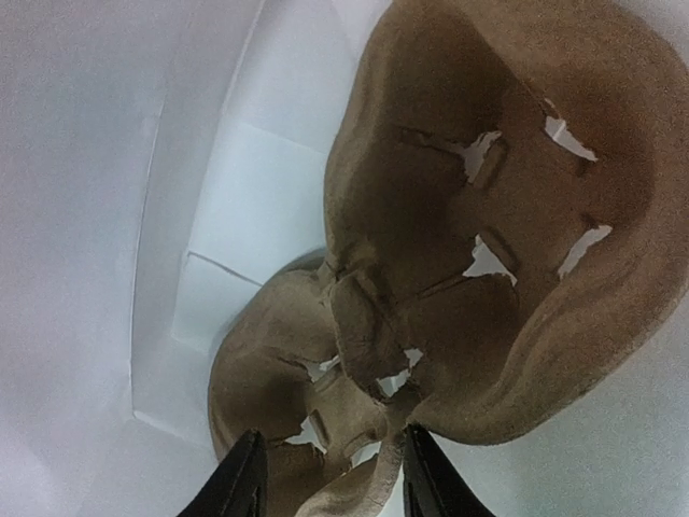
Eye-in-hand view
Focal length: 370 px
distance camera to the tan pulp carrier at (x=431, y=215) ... 119mm.
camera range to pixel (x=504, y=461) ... 135mm.
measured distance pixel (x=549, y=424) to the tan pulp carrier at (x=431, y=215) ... 100mm.
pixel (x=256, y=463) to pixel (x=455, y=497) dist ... 50mm.
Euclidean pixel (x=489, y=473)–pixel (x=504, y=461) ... 10mm.
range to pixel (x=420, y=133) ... 111mm.
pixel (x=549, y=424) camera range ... 125mm.
